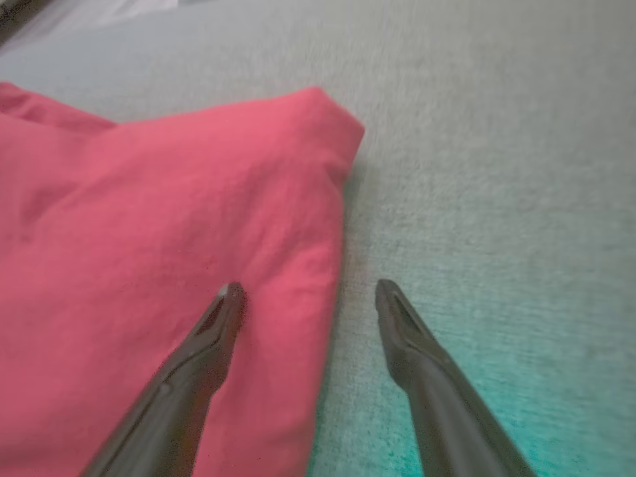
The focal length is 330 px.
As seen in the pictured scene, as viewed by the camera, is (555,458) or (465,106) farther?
(465,106)

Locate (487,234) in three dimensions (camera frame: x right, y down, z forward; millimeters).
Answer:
(58, -1, 115)

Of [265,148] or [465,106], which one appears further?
[465,106]

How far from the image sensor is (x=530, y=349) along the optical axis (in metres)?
0.095

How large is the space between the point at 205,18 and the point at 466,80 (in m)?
0.226

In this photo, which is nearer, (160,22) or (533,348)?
(533,348)

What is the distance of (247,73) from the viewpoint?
200mm

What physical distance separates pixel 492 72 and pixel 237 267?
0.144 meters

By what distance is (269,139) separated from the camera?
0.381 ft

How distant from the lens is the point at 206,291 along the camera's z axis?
108mm

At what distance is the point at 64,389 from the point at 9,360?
0.029 meters

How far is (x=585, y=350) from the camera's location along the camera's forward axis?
0.302ft

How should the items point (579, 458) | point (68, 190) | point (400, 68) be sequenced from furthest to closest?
point (400, 68) > point (68, 190) > point (579, 458)

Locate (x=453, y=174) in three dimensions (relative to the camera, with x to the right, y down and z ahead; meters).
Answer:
(0.052, -0.024, 0.130)

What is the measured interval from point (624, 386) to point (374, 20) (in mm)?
213

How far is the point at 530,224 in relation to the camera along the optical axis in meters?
0.113

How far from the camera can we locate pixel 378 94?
163mm

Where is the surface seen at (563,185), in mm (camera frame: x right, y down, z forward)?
(86, -19, 119)

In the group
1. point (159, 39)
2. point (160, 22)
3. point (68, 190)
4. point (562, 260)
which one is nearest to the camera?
point (562, 260)

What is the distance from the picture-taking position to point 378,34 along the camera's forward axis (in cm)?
19.4

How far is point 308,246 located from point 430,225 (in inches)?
1.79

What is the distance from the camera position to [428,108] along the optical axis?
15.1cm

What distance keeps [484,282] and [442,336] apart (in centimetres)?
2.3
